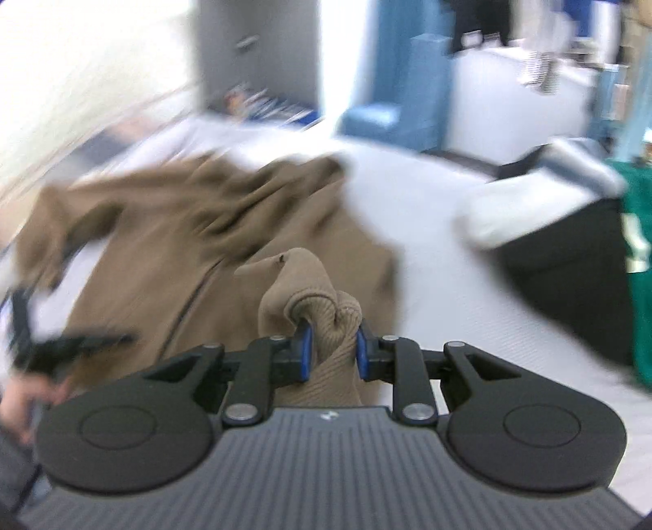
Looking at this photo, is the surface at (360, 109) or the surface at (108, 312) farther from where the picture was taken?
The surface at (360, 109)
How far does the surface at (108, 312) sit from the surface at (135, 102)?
About 0.922m
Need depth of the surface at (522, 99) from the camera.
About 1.689m
